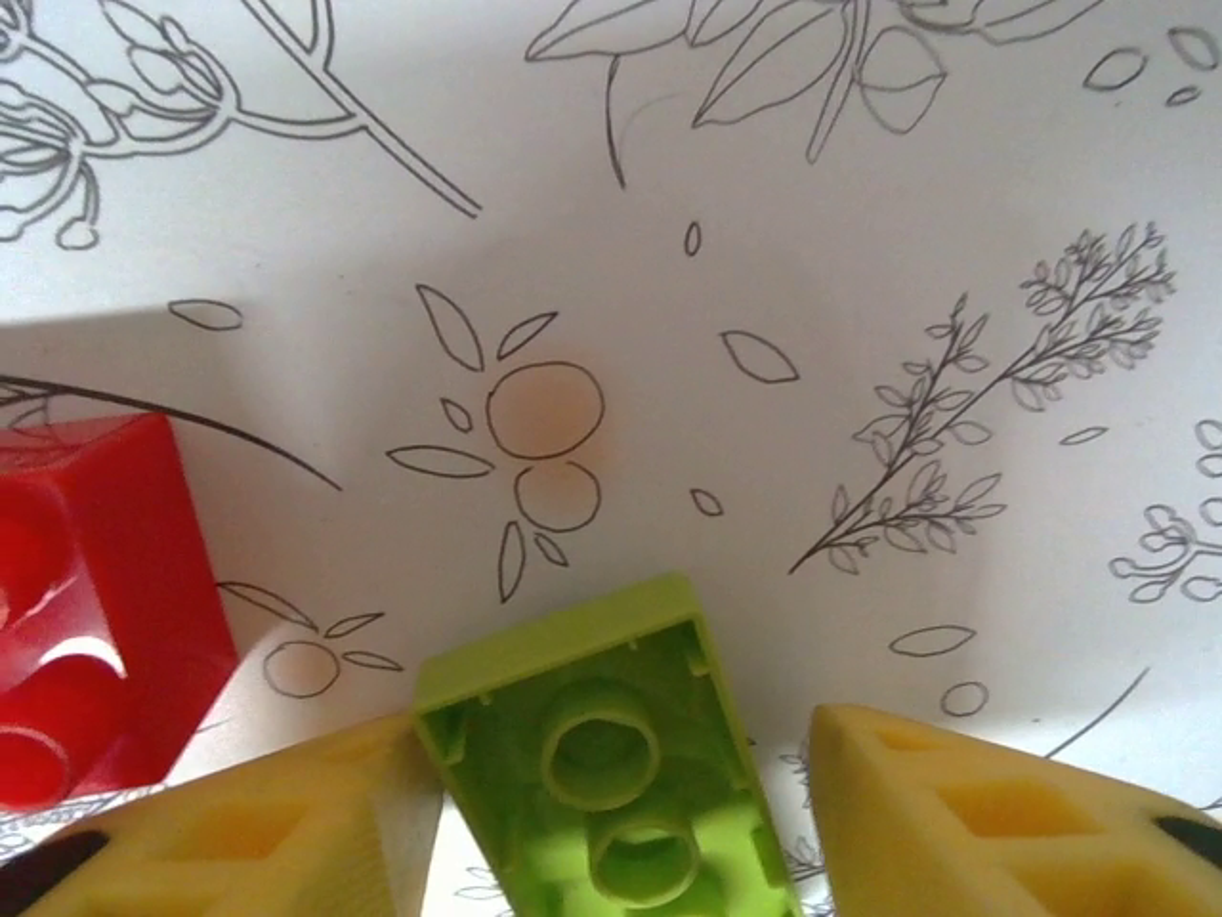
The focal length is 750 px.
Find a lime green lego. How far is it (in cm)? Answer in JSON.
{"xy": [573, 690], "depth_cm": 8.3}
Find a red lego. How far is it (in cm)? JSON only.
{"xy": [86, 612], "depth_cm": 6.7}
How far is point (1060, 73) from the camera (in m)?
0.077
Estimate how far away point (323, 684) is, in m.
0.089
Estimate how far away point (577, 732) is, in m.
0.085
